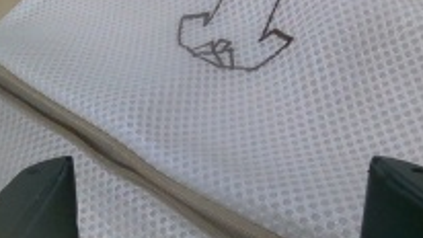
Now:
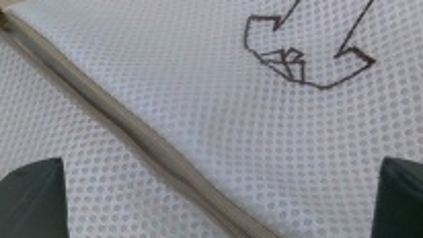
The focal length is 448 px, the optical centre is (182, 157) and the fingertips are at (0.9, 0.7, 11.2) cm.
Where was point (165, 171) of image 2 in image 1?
[116, 165]
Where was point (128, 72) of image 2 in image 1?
[73, 81]
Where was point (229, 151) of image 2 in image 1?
[168, 136]
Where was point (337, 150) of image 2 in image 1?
[267, 122]
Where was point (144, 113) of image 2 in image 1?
[89, 114]
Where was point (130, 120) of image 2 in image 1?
[77, 122]
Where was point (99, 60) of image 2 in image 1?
[47, 74]
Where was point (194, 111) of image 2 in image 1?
[132, 106]
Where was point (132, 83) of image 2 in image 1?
[76, 89]
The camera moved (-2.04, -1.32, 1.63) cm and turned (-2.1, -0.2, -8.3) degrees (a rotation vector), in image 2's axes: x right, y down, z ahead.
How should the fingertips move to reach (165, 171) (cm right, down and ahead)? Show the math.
Match in image 1: (116, 165)
Lens distortion: small
With the camera's turn undone = (116, 165) rotated by (2.1, 0.2, 8.3) degrees = (118, 139)
Shift in x = 118 - 165 = -47 px
Pixels from centre = 118 - 182 = -64 px
Depth = (focal length · move right - pixels from centre · move ahead) / shift = (448 · (-2.04) - (-64) · 1.63) / (-47) = (-913.92 - (-104.32)) / (-47) = -809.6 / (-47) = 17.2 cm
Right of the camera = (x - centre x) · depth / focal length = (165 - 182) · 17.2 / 448 = -0.7 cm
Down from the camera = (y - centre y) · depth / focal length = (171 - 157) · 17.2 / 448 = 0.5 cm
From the fingertips = (right, down, depth) - fingertips = (-0.7, 0.5, 17.2) - (0.9, 0.7, 11.2) = (-1.6, -0.2, 6.0) cm
Between the fingers? no
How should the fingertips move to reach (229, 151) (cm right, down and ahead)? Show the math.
Match in image 1: (168, 136)
Lens distortion: small
With the camera's turn undone = (168, 136) rotated by (2.1, 0.2, 8.3) degrees = (174, 118)
Shift in x = 174 - 229 = -55 px
Pixels from centre = 174 - 182 = -8 px
Depth = (focal length · move right - pixels from centre · move ahead) / shift = (448 · (-2.04) - (-8) · 1.63) / (-55) = (-913.92 - (-13.04)) / (-55) = -900.88 / (-55) = 16.4 cm
Right of the camera = (x - centre x) · depth / focal length = (229 - 182) · 16.4 / 448 = 1.7 cm
Down from the camera = (y - centre y) · depth / focal length = (151 - 157) · 16.4 / 448 = -0.2 cm
From the fingertips = (right, down, depth) - fingertips = (1.7, -0.2, 16.4) - (0.9, 0.7, 11.2) = (0.8, -0.9, 5.2) cm
Between the fingers? no
